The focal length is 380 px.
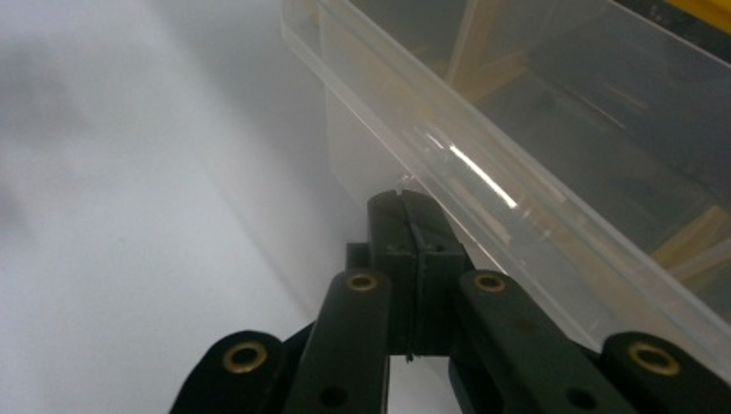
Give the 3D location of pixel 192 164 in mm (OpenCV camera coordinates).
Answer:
(-87, -22, 190)

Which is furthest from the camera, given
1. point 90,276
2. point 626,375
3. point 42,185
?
point 42,185

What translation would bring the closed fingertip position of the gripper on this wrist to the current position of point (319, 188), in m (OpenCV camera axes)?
(-0.031, -0.018, 0.074)

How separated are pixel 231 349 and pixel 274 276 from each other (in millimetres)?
103

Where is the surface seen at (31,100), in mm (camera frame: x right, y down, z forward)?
(-183, -59, 205)

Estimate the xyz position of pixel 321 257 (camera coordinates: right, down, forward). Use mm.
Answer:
(-19, 22, 167)

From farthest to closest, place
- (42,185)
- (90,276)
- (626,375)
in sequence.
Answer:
(42,185), (90,276), (626,375)

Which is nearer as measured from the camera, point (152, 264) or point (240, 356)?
point (240, 356)

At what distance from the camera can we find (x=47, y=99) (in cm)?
20.7

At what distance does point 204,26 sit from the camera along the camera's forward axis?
0.246 m

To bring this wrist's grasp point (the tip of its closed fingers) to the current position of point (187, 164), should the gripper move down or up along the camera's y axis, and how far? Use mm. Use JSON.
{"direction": "up", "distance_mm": 30}

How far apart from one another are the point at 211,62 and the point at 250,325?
0.164 metres

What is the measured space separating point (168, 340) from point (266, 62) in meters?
0.166

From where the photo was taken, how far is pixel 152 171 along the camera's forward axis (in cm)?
18.6

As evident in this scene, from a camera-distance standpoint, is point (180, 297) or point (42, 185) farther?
point (42, 185)

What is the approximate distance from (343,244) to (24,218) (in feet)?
0.478

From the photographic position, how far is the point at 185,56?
0.231 metres

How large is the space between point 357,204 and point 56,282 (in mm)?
133

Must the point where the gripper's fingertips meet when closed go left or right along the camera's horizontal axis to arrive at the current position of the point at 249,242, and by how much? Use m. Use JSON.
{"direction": "left", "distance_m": 0.061}

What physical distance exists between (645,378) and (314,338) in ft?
0.162

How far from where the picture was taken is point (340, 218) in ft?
0.583

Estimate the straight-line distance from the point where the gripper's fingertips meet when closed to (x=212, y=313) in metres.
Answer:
0.089

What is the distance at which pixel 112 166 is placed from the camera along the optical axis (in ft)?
0.612

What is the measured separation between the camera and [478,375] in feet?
0.225

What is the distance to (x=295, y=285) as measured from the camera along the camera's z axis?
0.525ft

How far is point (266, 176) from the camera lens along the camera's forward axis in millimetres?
188

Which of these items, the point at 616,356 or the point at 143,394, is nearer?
the point at 616,356
